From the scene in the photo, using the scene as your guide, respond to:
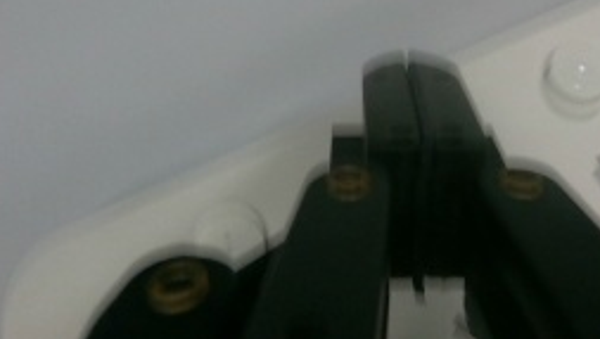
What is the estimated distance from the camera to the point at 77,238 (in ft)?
0.377

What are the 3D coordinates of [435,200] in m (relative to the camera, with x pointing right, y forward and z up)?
(0.021, 0.080, -0.005)

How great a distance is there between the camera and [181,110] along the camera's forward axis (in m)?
0.153

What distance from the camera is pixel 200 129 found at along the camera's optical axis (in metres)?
0.150

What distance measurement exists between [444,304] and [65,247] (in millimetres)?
78

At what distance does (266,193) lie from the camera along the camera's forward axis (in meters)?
0.113

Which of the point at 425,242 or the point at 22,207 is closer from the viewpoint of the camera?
the point at 425,242

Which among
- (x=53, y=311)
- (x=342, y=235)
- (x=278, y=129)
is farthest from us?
(x=278, y=129)

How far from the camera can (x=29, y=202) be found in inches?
5.92

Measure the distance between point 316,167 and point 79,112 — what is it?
0.264 feet

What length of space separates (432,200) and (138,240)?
0.064m

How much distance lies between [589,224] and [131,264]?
0.287 ft

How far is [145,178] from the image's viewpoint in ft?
0.487

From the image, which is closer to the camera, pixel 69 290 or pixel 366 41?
pixel 69 290

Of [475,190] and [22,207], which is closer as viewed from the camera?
[475,190]

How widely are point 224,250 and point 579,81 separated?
0.087 meters

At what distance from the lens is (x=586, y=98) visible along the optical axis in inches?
4.26

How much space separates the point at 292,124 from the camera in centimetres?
14.8

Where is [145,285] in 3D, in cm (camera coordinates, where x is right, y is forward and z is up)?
(-1.8, 6.5, -1.3)

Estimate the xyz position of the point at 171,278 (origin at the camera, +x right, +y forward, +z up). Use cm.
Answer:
(-1.5, 6.5, -1.3)

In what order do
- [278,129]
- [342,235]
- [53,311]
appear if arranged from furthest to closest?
[278,129], [53,311], [342,235]

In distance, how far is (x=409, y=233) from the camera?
0.274ft
